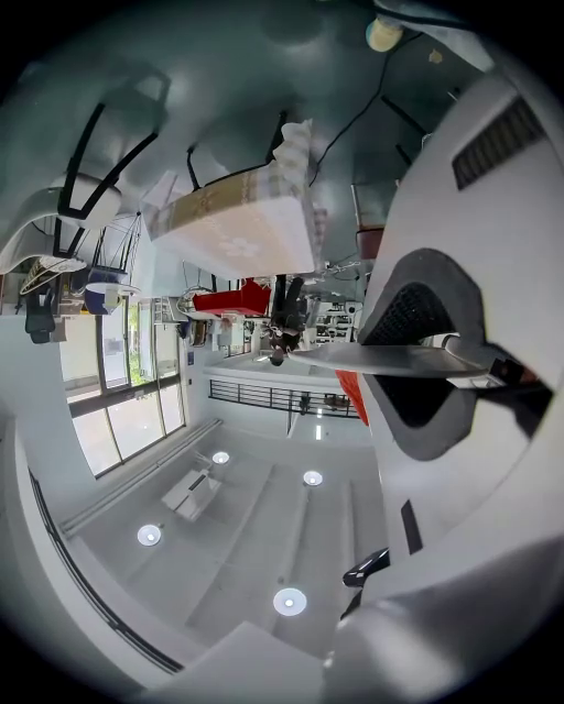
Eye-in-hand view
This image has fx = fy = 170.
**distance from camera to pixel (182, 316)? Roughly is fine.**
Approximately 4.3 m.

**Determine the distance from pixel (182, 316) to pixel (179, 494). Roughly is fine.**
Approximately 4.9 m.

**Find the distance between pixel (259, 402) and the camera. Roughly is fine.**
Approximately 5.9 m.

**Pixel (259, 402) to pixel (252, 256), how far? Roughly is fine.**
Approximately 5.7 m.

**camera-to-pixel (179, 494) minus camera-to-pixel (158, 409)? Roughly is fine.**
Approximately -1.2 m.

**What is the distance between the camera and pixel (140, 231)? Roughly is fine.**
Approximately 1.2 m.

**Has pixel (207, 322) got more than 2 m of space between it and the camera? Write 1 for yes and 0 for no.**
1

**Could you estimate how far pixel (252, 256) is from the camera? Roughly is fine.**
Approximately 0.8 m.

